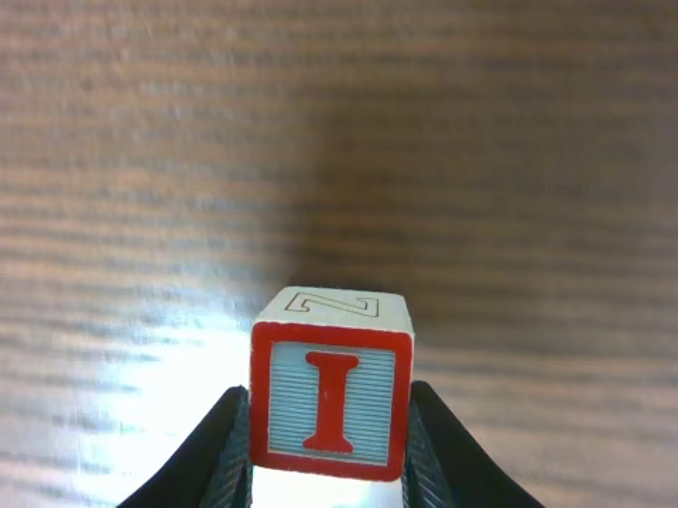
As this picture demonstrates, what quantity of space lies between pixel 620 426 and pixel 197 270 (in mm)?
115

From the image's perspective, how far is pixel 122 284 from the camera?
0.11 meters

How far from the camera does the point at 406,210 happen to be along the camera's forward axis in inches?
4.39

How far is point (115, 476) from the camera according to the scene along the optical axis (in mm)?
122

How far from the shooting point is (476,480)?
61 mm

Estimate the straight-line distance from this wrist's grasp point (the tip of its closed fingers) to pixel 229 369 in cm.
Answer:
3.3

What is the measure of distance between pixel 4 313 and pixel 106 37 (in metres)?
0.07

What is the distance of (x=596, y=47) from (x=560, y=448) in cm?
9.9

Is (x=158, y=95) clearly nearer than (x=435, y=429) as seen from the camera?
No

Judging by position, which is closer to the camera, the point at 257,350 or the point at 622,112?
the point at 257,350

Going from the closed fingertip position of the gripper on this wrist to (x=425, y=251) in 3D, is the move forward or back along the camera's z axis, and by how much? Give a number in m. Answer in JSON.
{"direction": "forward", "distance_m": 0.018}

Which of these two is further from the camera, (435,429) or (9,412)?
(9,412)

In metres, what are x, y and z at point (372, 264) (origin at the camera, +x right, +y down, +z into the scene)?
(0.008, 0.003, 0.113)

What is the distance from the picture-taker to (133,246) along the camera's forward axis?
0.367ft

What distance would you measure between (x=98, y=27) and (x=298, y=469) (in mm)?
107

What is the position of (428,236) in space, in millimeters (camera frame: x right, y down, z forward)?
(22, -4, 112)

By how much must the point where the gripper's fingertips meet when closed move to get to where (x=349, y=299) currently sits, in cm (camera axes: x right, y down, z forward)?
(0.7, -2.4, 0.7)

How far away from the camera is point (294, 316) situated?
8.6 centimetres

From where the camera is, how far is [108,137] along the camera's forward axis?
0.11 meters

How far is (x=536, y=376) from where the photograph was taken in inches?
4.65

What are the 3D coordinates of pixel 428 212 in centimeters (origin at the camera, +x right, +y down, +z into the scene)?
(2.1, -1.0, 11.2)

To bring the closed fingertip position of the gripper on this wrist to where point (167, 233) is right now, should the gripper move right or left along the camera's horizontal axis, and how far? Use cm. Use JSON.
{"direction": "left", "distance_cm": 3.8}

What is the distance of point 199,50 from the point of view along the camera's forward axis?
0.10 metres

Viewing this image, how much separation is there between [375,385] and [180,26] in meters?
0.09
